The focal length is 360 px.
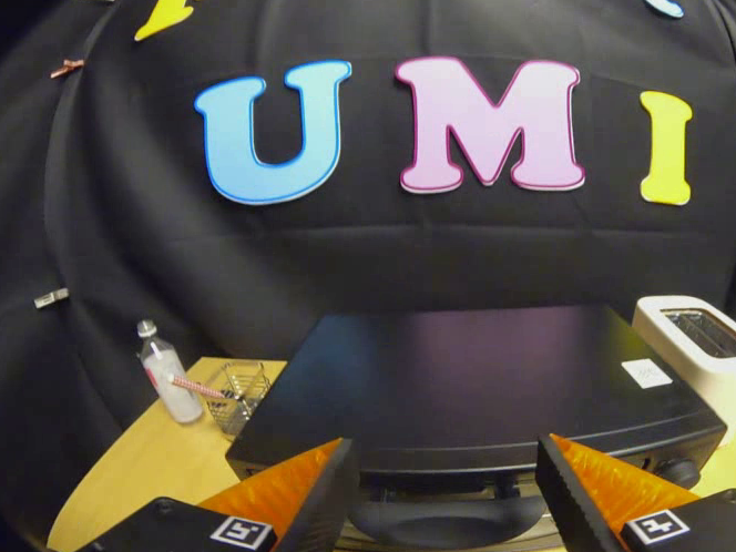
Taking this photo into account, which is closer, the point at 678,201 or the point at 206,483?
the point at 206,483

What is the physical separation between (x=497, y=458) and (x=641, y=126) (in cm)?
76.8

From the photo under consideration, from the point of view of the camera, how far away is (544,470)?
4.27 inches

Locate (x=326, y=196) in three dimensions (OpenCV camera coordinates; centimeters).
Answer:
(-8.1, -16.7, 65.9)

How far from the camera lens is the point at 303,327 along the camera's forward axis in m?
0.736

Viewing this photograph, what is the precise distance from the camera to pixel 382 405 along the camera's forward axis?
21.7 centimetres

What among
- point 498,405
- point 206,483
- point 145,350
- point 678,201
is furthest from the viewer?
point 678,201

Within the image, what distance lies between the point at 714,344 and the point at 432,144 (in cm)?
56.5

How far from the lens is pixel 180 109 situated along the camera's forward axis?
0.631 m

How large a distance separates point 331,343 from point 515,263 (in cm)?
46.2

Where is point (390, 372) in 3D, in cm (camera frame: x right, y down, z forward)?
(1.5, 8.0, 25.2)

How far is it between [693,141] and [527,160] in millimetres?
441

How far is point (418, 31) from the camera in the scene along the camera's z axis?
1.778 ft

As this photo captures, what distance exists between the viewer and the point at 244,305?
0.735m

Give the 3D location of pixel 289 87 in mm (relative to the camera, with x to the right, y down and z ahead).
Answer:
(-171, -414, 602)

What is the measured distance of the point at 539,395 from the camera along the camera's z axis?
0.199 meters

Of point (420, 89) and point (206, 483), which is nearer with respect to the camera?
point (206, 483)

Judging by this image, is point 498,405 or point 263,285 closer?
point 498,405

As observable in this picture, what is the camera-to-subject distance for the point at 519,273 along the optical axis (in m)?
0.644

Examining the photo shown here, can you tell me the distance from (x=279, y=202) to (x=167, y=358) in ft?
1.255

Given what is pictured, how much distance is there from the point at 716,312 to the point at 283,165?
75.6cm

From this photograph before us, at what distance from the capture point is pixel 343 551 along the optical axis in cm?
24.1

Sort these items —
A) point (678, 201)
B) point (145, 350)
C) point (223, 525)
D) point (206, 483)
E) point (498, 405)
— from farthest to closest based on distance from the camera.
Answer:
point (678, 201) → point (145, 350) → point (206, 483) → point (498, 405) → point (223, 525)
